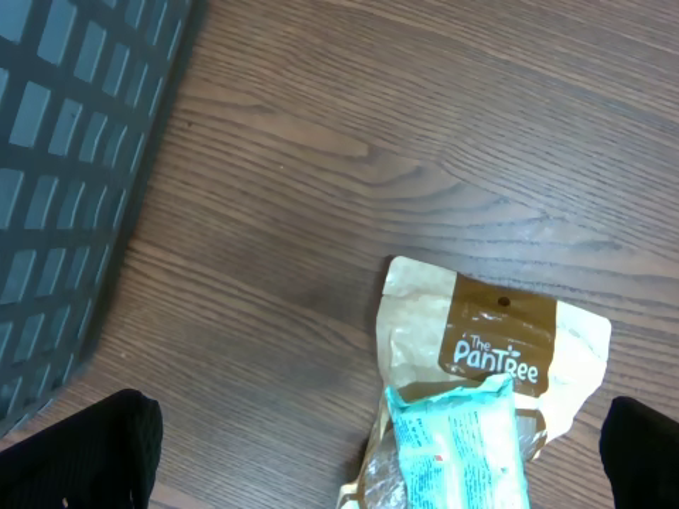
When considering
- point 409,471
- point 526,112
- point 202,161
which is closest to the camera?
point 409,471

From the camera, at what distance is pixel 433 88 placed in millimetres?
314

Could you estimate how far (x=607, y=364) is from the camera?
30.4 centimetres

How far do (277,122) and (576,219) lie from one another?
218mm

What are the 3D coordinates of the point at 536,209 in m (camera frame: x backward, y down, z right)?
(-0.307, -0.031, 0.136)

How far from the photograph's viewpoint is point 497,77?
1.013ft

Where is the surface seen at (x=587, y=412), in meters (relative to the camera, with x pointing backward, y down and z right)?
(-0.307, 0.110, 0.174)

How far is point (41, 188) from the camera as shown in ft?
0.68

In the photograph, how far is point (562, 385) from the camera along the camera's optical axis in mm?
276

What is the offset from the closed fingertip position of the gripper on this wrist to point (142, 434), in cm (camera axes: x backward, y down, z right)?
(-0.3, 0.3, -4.7)

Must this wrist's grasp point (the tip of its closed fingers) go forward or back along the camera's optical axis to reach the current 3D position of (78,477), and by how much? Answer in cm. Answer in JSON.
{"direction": "back", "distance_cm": 1.7}

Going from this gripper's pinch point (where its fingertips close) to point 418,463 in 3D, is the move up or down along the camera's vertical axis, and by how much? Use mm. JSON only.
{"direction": "down", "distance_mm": 95}

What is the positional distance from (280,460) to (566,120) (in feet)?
1.02

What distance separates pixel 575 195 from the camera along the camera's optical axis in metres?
0.30

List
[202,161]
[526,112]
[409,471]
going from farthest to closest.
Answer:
[202,161] → [526,112] → [409,471]

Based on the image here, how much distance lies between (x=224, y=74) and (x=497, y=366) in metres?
0.27

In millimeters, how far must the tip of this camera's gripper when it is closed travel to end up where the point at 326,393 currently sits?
242

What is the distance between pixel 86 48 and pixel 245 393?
232 mm

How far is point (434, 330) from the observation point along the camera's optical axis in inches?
11.16

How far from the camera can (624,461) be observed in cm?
8.3

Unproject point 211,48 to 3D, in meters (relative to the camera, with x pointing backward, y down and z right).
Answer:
(-0.332, -0.146, -0.090)

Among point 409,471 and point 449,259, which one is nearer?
point 409,471

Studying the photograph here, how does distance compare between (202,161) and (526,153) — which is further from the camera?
(202,161)

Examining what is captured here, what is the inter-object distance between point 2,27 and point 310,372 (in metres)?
0.25

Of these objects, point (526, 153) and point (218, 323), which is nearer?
point (526, 153)

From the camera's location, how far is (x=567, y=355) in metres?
0.28

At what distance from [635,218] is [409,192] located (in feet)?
0.51
